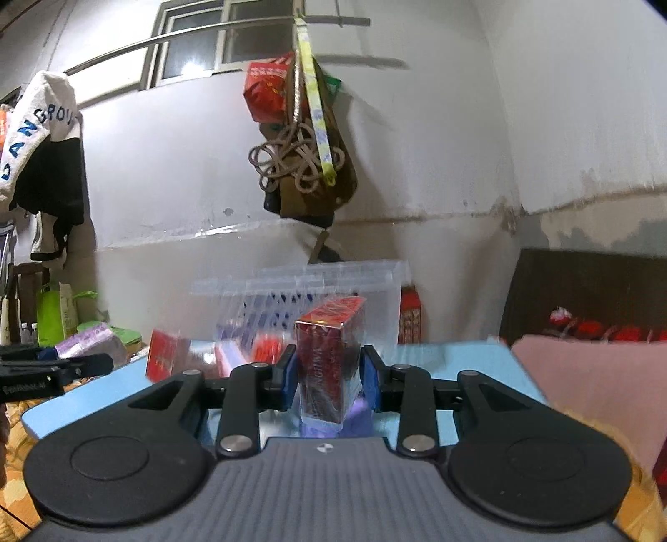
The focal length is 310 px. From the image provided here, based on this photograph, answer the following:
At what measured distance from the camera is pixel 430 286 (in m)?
1.14

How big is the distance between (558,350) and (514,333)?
1.444ft

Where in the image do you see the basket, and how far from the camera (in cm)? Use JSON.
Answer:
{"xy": [300, 288], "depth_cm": 32.4}

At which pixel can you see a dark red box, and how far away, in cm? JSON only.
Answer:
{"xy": [329, 355], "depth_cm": 11.9}

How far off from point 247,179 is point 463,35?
1239 millimetres

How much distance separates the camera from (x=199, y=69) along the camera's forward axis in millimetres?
1056

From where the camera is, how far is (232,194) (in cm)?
106.1

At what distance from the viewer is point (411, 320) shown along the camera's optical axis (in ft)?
3.59

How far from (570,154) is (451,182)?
50.0 centimetres

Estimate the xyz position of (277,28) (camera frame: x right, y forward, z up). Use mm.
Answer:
(-241, 1060, 1137)

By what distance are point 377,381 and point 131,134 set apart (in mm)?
1384

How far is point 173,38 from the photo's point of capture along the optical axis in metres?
0.83

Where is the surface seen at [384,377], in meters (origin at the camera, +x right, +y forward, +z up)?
(0.018, 0.100, -0.033)

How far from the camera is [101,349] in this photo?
197mm

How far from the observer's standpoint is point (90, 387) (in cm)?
32.5

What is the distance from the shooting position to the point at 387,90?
1.06 m

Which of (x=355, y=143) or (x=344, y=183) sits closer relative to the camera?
(x=344, y=183)

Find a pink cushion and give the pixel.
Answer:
(596, 384)

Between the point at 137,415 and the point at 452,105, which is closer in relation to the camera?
the point at 137,415

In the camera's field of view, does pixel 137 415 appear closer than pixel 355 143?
Yes
